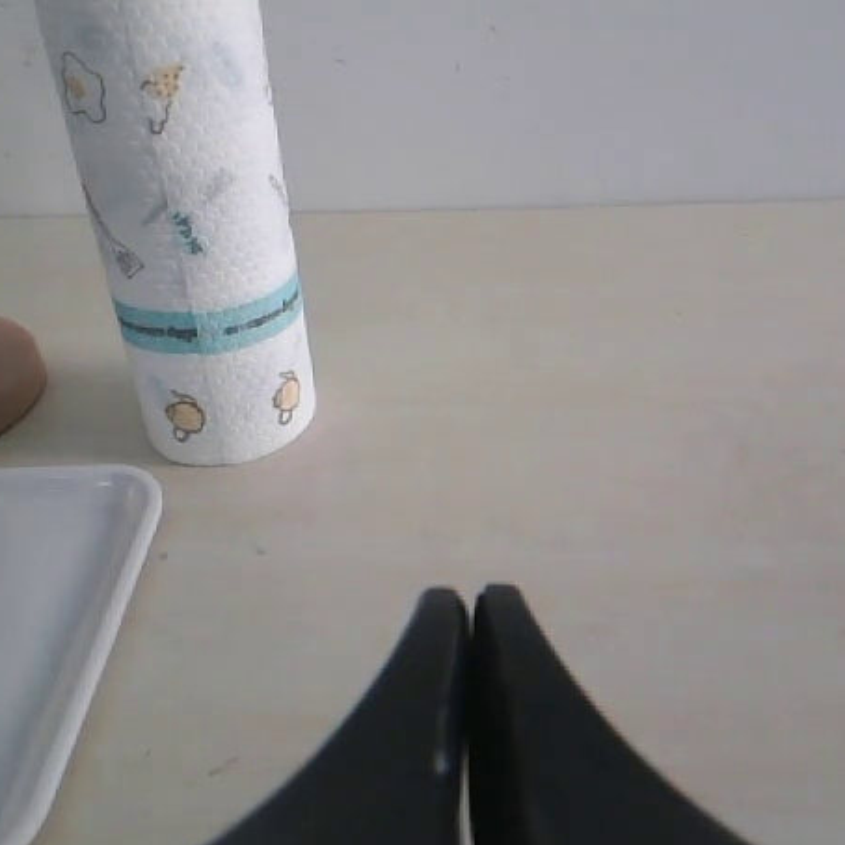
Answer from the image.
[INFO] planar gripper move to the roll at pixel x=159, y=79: Left: 0.111 meters, up: 0.067 meters.
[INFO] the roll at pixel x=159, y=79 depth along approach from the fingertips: 0.254 meters.
